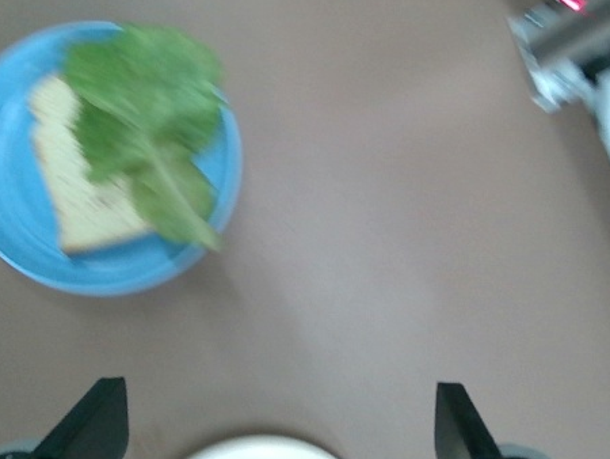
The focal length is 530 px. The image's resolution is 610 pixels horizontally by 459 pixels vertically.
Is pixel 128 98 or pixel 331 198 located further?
pixel 331 198

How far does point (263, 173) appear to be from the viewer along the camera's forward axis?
426 mm

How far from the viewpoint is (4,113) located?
38.6cm

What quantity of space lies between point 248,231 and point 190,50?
5.71 inches

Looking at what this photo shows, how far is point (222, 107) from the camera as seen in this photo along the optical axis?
1.307ft

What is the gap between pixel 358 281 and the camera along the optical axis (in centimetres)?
43.4

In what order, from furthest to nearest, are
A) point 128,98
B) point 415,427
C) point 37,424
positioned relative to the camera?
1. point 415,427
2. point 37,424
3. point 128,98

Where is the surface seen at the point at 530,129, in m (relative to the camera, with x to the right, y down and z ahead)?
(0.200, -0.088, 0.453)

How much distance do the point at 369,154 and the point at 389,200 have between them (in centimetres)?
4.2

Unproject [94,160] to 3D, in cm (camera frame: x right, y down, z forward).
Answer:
(-15.3, -5.0, 38.3)

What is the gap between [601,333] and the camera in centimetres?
46.0

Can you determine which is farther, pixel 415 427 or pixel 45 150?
pixel 415 427

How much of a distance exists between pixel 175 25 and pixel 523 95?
11.95 inches

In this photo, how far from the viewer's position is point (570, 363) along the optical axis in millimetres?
456

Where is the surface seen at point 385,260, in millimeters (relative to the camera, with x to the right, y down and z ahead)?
(67, 25, 437)

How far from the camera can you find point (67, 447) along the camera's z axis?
0.118 meters

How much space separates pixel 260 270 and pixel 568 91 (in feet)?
1.028

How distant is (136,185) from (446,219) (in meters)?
0.251

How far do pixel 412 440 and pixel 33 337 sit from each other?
0.311 meters

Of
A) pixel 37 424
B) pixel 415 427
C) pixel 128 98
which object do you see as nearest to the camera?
pixel 128 98

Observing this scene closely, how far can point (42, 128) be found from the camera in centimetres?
38.7

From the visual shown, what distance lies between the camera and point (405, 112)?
0.439 m
